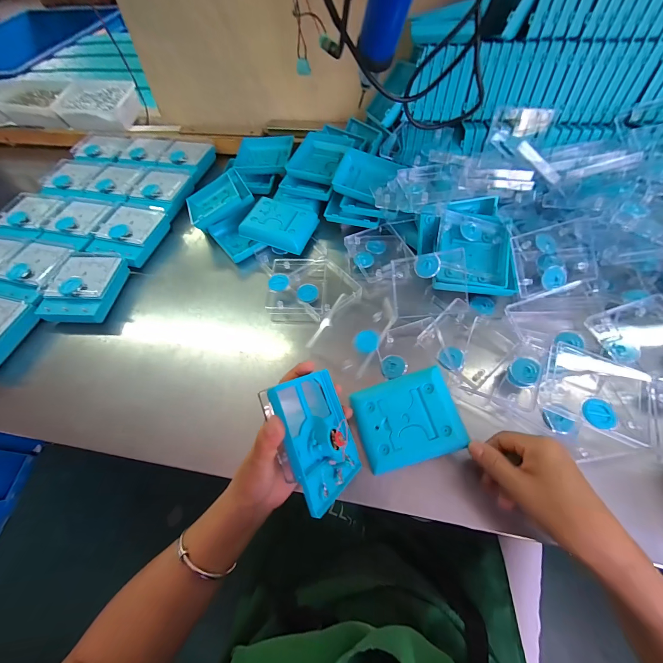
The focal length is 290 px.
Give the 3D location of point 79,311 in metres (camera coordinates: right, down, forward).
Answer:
(-0.374, -0.030, 0.427)

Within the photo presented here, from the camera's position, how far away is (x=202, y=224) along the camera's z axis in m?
0.499

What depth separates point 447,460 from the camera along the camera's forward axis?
341 millimetres

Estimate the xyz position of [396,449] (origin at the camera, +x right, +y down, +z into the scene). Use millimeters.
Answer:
(70, 126, 308)

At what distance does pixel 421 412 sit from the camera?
311 mm

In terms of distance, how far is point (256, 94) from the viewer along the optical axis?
1.975ft

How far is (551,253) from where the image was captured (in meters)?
0.413

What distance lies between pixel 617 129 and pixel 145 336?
76.9 centimetres

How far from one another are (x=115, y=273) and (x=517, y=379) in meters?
0.596

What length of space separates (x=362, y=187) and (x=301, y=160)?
0.468ft

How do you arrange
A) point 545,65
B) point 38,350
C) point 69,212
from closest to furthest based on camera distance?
point 545,65, point 38,350, point 69,212

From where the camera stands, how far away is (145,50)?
59.7 centimetres

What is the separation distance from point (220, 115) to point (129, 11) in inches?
8.12

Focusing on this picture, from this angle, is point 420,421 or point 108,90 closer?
point 420,421

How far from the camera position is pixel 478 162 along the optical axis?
475 mm

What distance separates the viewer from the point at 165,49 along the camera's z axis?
594mm

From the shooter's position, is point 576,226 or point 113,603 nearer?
point 113,603

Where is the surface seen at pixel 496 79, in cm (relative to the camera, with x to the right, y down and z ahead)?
(25.1, -38.4, 43.6)

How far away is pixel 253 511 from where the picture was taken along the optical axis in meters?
0.275

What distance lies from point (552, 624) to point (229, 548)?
107.5 centimetres

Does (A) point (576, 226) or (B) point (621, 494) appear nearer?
(B) point (621, 494)

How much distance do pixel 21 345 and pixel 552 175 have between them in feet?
2.673

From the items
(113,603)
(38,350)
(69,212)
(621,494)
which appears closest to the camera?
(113,603)
